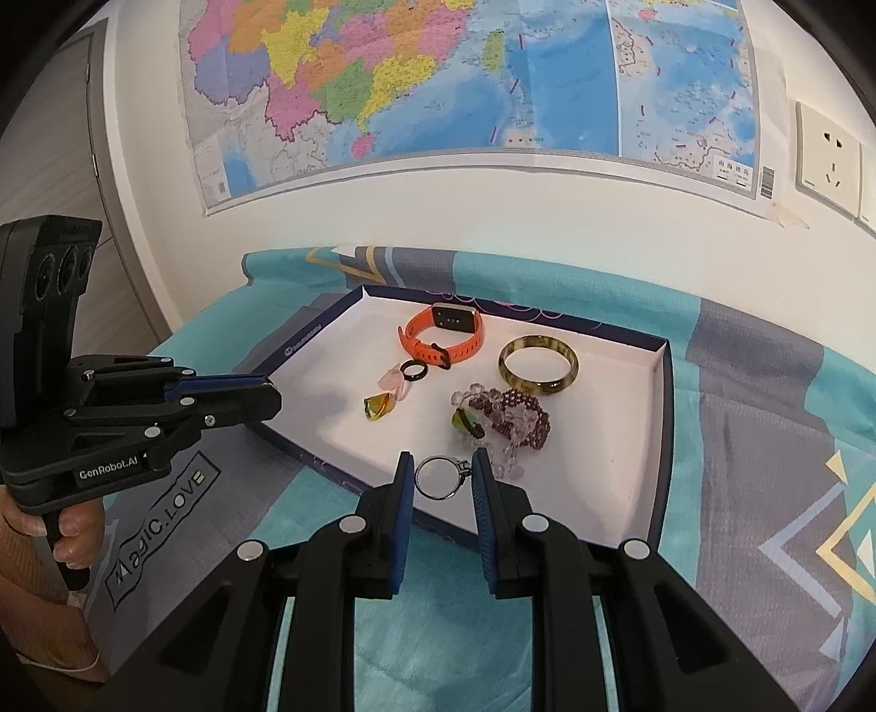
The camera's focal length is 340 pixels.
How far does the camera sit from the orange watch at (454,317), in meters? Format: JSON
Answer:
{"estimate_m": 0.29}
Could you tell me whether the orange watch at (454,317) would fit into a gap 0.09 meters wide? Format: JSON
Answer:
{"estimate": true}
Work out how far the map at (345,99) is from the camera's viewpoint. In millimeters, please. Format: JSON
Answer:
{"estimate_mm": 279}
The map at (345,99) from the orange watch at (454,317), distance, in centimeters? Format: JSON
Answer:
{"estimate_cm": 30}
